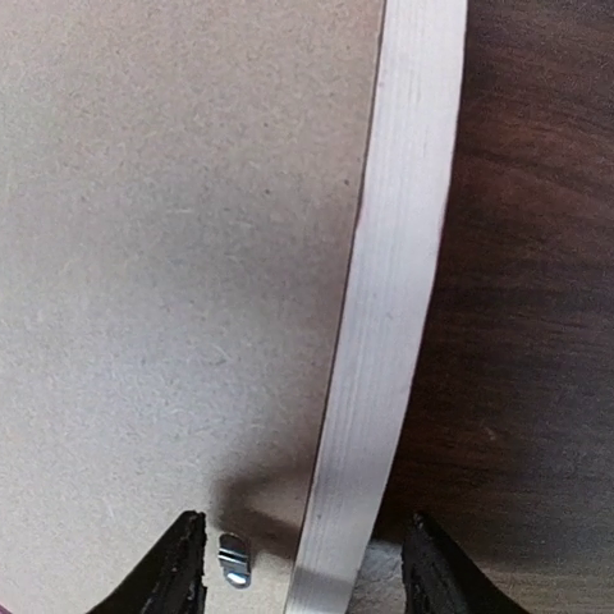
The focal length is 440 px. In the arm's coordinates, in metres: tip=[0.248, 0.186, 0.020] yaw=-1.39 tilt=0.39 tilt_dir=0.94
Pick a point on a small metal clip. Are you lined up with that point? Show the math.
Small metal clip: pixel (234, 557)
Spot straight below the gripper: (303, 536)
Offset right in the image ≈ -0.020 m
Offset up in the image ≈ -0.016 m
Image right, in the arm's axes = (cos(yaw), sin(yaw)) = (cos(-1.39), sin(-1.39)) = (0.180, -0.984)
Image up, in the arm's axes = (-sin(yaw), cos(yaw)) = (0.984, 0.180)
Move = offset right × image right + offset up × image up = -0.020 × (0.180, -0.984) + (-0.016) × (0.984, 0.180) = (-0.019, 0.017) m
New position = tip + move = (0.248, 0.186) + (-0.019, 0.017) = (0.229, 0.203) m
Distance to move = √((-0.019)² + 0.017²) = 0.025 m
Lined up (within 0.02 m)? 0.025 ≥ 0.02, so no
